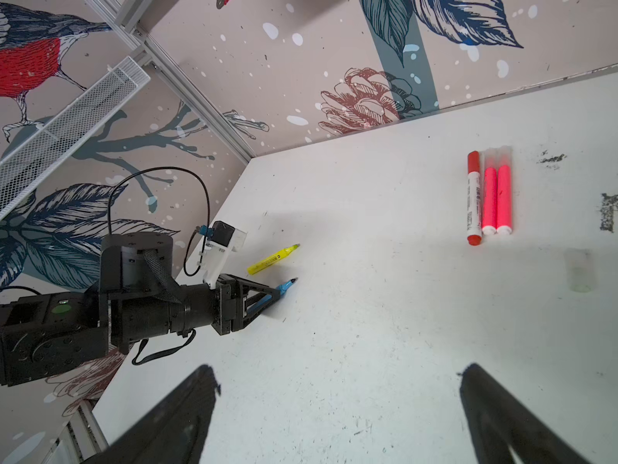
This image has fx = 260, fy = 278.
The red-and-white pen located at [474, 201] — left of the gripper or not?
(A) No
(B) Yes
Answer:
A
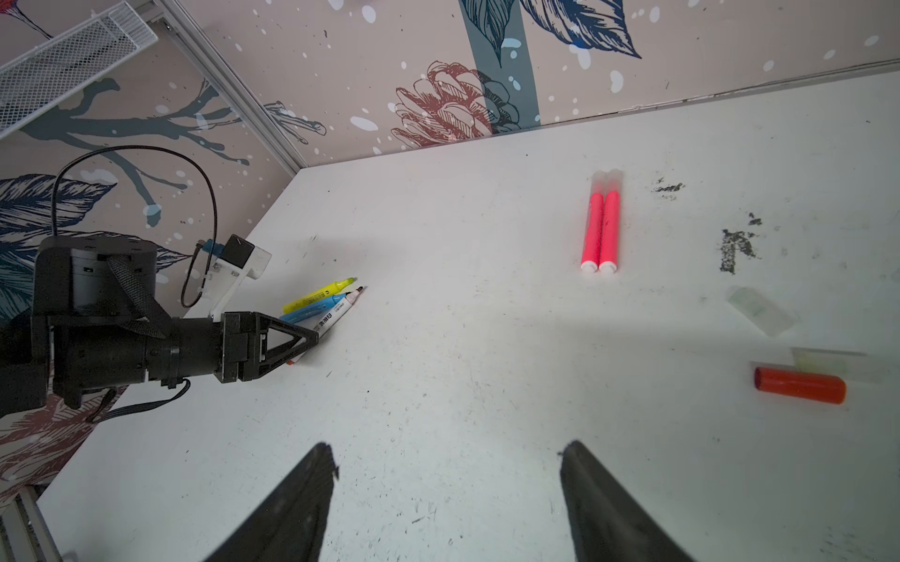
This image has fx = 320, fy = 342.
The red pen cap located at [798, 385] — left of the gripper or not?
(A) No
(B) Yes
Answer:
A
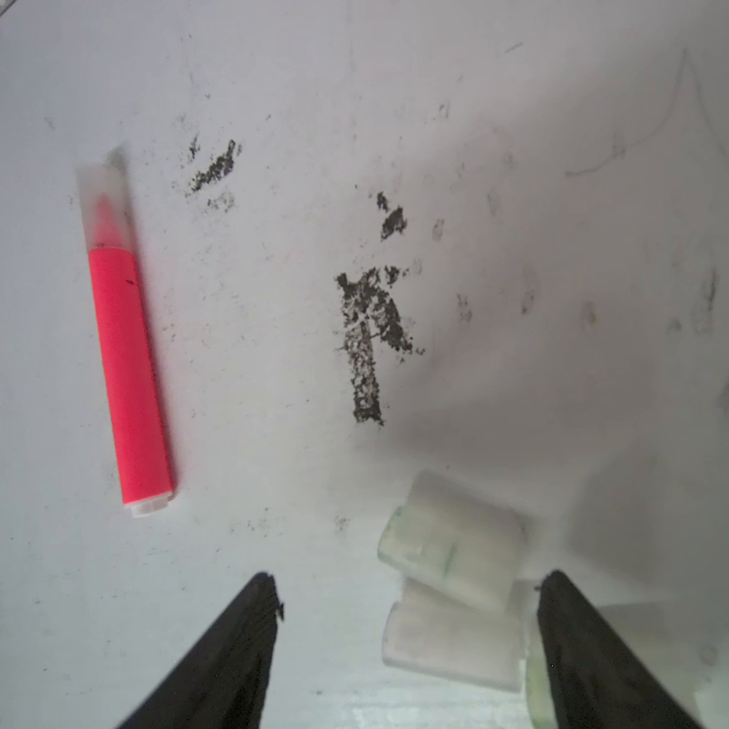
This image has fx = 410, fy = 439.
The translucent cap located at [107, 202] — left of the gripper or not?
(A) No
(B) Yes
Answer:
B
